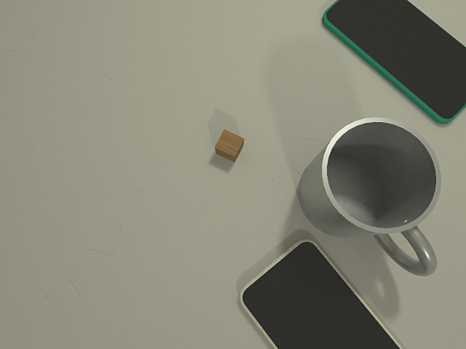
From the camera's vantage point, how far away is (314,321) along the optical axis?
0.840 ft

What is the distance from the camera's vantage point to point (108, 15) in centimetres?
31.9

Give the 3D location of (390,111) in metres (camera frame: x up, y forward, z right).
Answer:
(0.054, 0.299, 0.136)

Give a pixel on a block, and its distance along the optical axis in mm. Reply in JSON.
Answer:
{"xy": [229, 145], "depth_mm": 272}

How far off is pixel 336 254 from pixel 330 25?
0.653 feet

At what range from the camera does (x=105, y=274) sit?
0.271m

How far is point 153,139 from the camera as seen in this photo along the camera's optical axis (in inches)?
11.58

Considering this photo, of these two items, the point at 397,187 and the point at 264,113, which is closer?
the point at 397,187

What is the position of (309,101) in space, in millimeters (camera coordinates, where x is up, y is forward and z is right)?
(64, 301, 67)

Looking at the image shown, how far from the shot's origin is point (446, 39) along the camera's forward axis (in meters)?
0.304

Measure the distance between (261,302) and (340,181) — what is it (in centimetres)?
11.4

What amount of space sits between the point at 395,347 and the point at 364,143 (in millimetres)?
150

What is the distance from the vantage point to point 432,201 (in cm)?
20.4

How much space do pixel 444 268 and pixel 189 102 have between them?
0.810 feet

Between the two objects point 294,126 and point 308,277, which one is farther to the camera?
point 294,126

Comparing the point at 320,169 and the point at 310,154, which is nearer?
the point at 320,169

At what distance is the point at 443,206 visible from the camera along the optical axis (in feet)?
0.926

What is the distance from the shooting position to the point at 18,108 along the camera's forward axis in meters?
0.300
